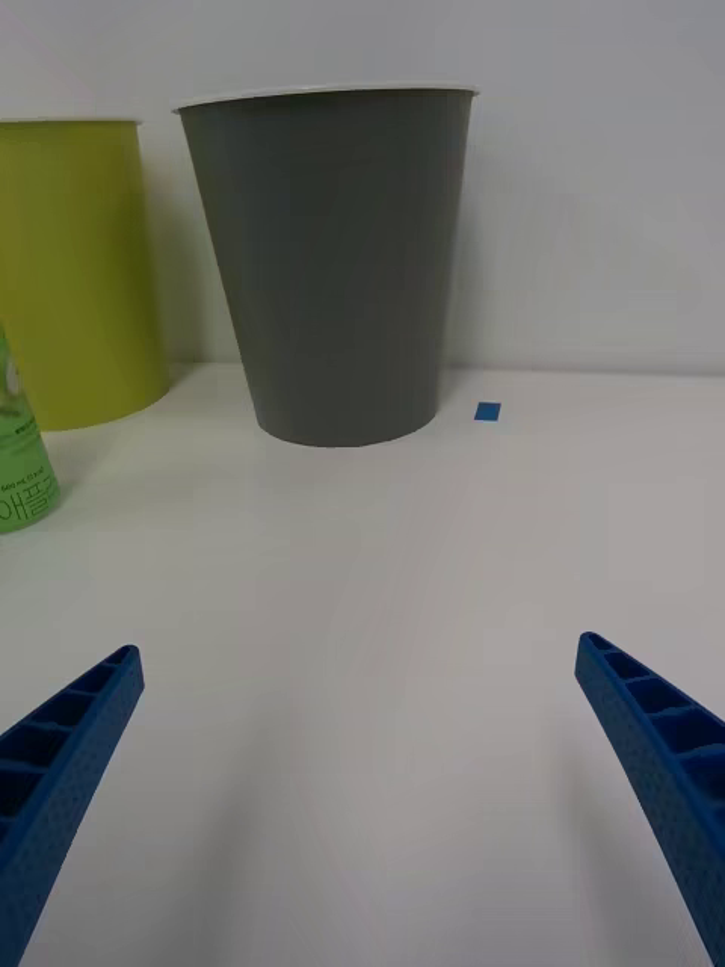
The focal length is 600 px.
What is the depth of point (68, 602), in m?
0.314
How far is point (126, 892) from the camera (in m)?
0.189
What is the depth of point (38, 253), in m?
0.433
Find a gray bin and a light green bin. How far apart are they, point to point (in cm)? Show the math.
Gray bin: at (336, 257), depth ≈ 37.8 cm
Light green bin: at (77, 263), depth ≈ 45.1 cm
Gap in the image plane ≈ 20.3 cm
Depth gap = 45.1 - 37.8 = 7.3 cm
Distance = sqrt(gap in the image plane^2 + depth gap^2) = sqrt(20.3^2 + 7.3^2) = 21.6 cm
